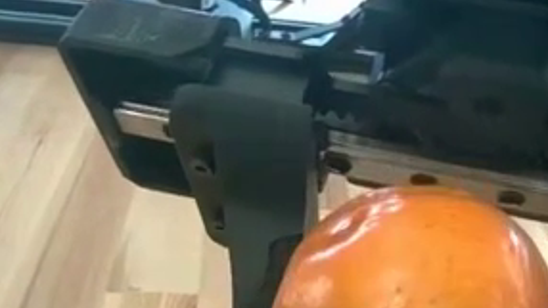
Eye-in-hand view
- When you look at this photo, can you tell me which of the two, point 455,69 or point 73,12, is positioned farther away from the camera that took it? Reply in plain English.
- Checking point 455,69 against point 73,12, the farther from the camera turns out to be point 73,12.
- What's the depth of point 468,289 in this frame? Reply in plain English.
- Point 468,289 has a depth from the camera of 7.7 cm.
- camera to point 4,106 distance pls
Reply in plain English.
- Point 4,106 sits 46.4 cm from the camera.
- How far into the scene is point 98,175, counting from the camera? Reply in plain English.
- The photo places point 98,175 at a depth of 39.8 cm.
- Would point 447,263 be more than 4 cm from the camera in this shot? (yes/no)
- yes
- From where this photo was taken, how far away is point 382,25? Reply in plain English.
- By my estimate, point 382,25 is 13.1 cm from the camera.
